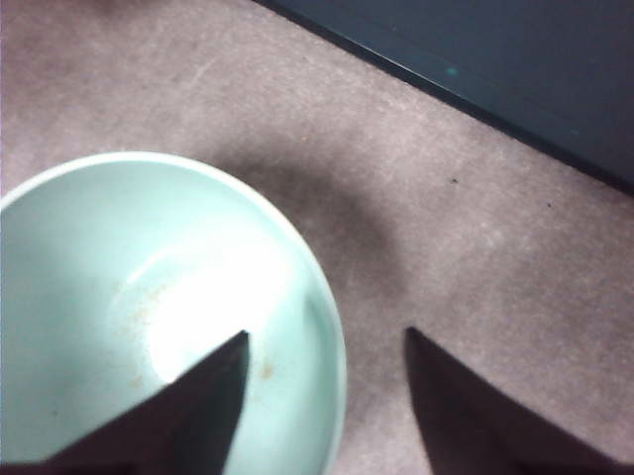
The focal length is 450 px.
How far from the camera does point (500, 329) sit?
0.530 feet

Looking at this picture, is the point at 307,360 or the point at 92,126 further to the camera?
the point at 92,126

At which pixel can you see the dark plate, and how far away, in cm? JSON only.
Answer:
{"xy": [496, 59], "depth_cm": 16.7}

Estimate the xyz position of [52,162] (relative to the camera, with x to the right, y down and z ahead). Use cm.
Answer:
(-11.2, -3.0, 18.6)

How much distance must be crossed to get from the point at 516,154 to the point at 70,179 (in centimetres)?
14.9

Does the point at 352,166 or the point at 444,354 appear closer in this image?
the point at 444,354

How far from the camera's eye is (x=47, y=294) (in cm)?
15.1

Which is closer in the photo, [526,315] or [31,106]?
[526,315]

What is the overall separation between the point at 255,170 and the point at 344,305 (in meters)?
0.063

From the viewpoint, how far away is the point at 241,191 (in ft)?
0.425

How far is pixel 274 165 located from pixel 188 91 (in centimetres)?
4.8

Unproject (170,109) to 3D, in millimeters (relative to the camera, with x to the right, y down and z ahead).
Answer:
(-63, -52, 182)

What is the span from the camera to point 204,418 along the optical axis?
0.089m

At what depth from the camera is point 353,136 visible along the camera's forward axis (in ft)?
0.570

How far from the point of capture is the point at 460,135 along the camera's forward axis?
0.169 meters

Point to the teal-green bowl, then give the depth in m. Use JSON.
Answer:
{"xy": [119, 297], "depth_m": 0.171}

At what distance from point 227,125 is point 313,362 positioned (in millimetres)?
99

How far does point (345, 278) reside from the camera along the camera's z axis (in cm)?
16.9

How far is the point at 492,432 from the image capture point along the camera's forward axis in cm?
7.3
